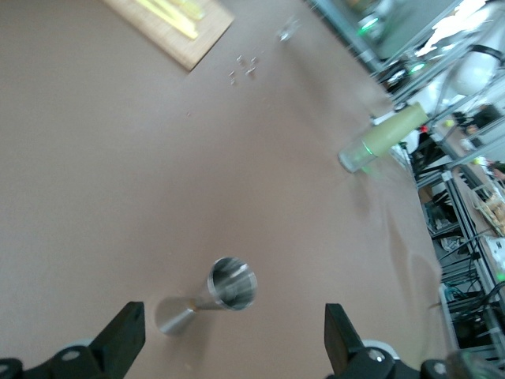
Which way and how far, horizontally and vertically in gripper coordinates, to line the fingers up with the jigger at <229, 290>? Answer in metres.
0.014 m to the left, then 0.040 m down

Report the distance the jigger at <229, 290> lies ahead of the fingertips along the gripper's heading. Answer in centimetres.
11.9 cm

